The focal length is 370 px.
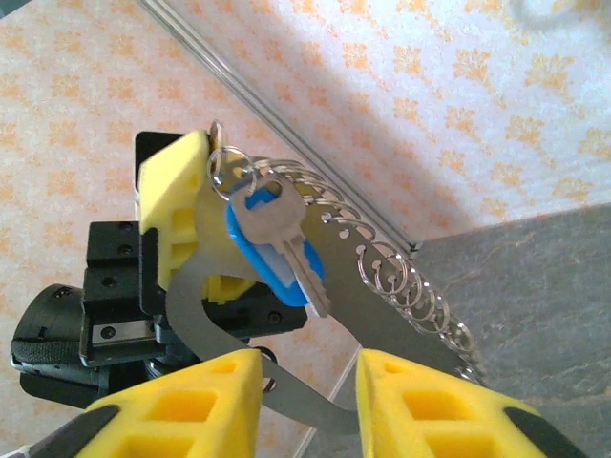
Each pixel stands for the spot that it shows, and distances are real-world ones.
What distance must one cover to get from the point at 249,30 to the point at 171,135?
0.582 meters

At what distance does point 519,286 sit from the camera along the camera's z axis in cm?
55.7

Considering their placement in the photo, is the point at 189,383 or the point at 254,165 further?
the point at 254,165

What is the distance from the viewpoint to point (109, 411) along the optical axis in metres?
0.062

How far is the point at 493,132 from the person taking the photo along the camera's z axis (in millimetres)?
572

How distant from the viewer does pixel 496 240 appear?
675 mm

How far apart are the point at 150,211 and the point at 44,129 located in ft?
2.369

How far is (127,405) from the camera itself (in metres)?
0.064

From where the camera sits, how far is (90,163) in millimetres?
704

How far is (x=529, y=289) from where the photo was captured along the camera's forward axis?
54.0cm

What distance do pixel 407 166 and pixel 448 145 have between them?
0.116 m

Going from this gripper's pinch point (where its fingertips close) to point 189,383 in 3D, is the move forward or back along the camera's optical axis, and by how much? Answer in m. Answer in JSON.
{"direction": "back", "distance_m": 0.021}

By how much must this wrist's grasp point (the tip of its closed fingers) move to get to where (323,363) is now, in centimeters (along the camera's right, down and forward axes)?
(3.0, 27.1, 73.7)

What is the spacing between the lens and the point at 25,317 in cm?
22.5

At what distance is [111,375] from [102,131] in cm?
63.0

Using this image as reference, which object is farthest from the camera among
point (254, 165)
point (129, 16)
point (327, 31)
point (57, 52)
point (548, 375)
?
point (129, 16)

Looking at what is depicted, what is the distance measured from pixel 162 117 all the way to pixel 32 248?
343 mm

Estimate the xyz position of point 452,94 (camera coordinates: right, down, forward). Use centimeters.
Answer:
(21.7, -19.9, 56.4)

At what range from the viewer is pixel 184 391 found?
70 mm

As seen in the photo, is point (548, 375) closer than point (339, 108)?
Yes

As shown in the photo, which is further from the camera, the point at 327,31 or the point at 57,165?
the point at 57,165

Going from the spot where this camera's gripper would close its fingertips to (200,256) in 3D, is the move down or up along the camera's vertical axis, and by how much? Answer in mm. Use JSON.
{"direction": "up", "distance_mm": 24}

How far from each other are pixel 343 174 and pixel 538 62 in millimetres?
487

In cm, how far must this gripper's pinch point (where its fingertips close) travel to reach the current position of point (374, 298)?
5.0

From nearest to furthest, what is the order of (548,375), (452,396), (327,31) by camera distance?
1. (452,396)
2. (548,375)
3. (327,31)

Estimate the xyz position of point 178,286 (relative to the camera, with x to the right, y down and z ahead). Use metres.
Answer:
(-0.051, 0.024, 0.144)

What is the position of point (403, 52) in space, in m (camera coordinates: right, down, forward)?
(0.141, -0.260, 0.557)
